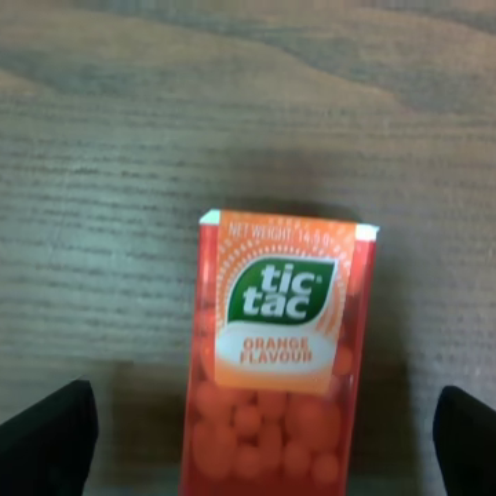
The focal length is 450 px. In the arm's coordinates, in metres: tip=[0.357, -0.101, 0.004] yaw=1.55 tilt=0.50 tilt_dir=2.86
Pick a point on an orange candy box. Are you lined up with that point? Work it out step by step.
Orange candy box: pixel (276, 352)
Where the gripper would land: (257, 414)
Error right in the image ≈ 0.003 m
Error up in the image ≈ 0.015 m
Image right, in the arm's axes = (cos(yaw), sin(yaw)) = (cos(1.55), sin(1.55)) = (0.021, 1.000)
Image up, in the arm's axes = (-sin(yaw), cos(yaw)) = (-1.000, 0.021)
Move = error right × image right + error up × image up = 0.003 × (0.021, 1.000) + 0.015 × (-1.000, 0.021) = (-0.015, 0.003) m
Goal = tip + move = (0.357, -0.101) + (-0.015, 0.003) = (0.342, -0.098) m
Length of the move = √((-0.015)² + 0.003²) = 0.015 m
Lined up (within 0.02 m)? 0.015 < 0.02, so yes
